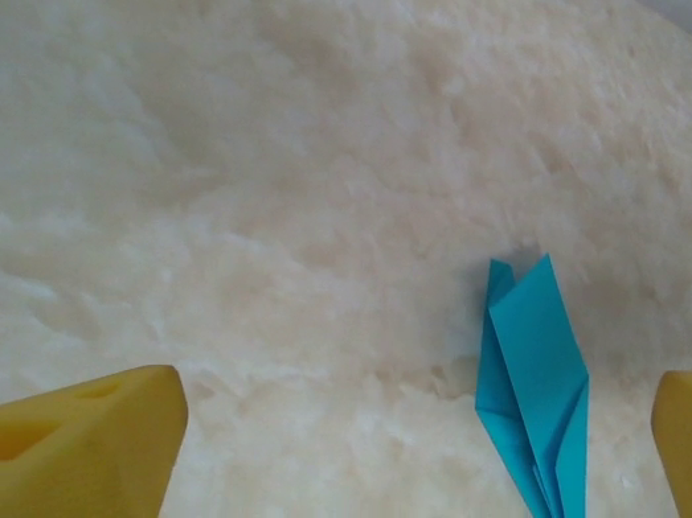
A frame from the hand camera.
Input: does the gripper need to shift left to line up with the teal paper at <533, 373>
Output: no
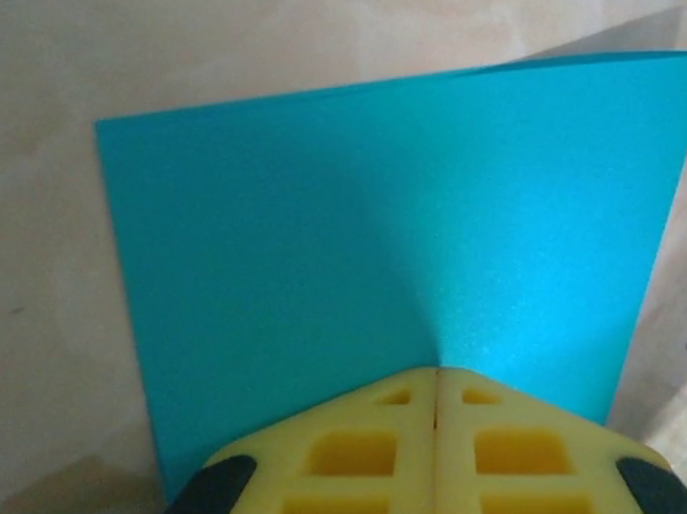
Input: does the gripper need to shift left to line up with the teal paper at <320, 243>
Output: yes
